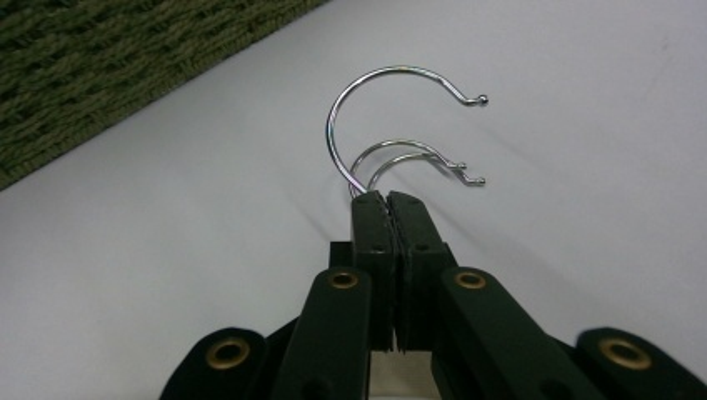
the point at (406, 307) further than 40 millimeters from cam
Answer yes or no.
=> Yes
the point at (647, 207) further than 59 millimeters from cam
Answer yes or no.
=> Yes
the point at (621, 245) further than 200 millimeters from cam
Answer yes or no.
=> No
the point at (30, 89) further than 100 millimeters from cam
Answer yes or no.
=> Yes
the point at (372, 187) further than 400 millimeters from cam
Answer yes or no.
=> No
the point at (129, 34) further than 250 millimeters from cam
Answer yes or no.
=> No
